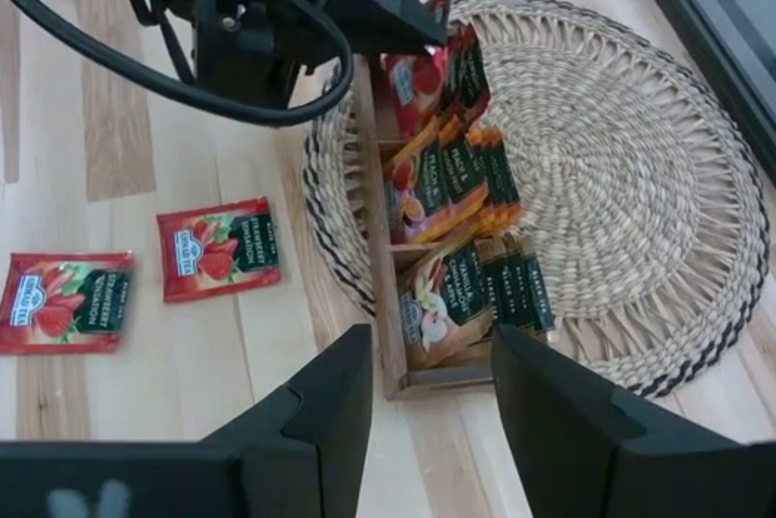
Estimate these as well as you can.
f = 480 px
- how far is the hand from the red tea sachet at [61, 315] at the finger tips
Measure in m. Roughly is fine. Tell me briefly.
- 0.29 m.
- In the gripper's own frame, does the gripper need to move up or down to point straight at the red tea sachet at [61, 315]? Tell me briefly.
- Move down.
